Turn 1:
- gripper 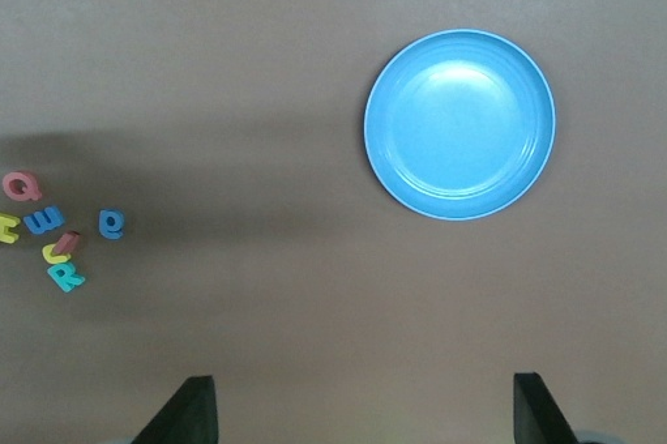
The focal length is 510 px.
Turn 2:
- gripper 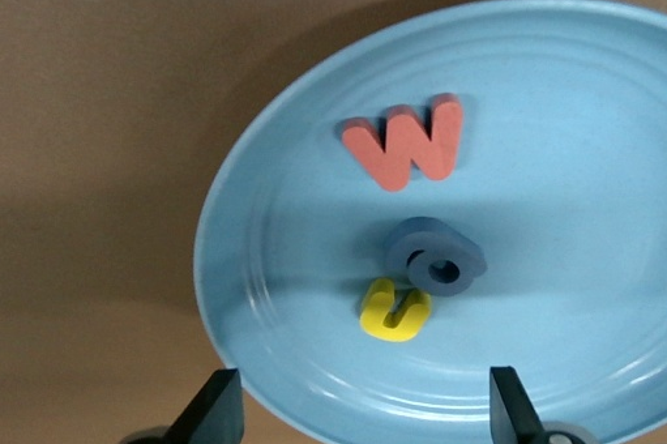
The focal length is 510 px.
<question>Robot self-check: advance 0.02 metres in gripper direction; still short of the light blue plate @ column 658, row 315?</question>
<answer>Yes</answer>
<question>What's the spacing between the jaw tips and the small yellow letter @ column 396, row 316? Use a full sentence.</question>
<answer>The small yellow letter @ column 396, row 316 is located 0.033 metres from the end effector's fingertips.</answer>
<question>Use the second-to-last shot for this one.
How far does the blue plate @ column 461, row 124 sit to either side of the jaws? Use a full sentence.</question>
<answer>To be in line with the blue plate @ column 461, row 124, the fingertips should slide 0.080 metres to the right.</answer>
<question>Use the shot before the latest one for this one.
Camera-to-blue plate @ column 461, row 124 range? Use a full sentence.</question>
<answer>The camera depth at the blue plate @ column 461, row 124 is 0.539 metres.</answer>
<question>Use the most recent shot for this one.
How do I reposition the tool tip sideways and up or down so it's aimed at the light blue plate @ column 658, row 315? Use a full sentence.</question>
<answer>For the TCP to aim directly at the light blue plate @ column 658, row 315, the required in-plane correction is 0.112 metres to the right and 0.011 metres up.</answer>
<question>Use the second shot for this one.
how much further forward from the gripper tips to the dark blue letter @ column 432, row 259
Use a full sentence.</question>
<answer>The approach depth from the fingertips to the dark blue letter @ column 432, row 259 is about 0.012 metres.</answer>
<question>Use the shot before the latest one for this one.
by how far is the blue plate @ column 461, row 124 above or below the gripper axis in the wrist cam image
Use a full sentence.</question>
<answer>In the tool frame, the up-or-down offset from the tool line to the blue plate @ column 461, row 124 is 0.094 metres up.</answer>
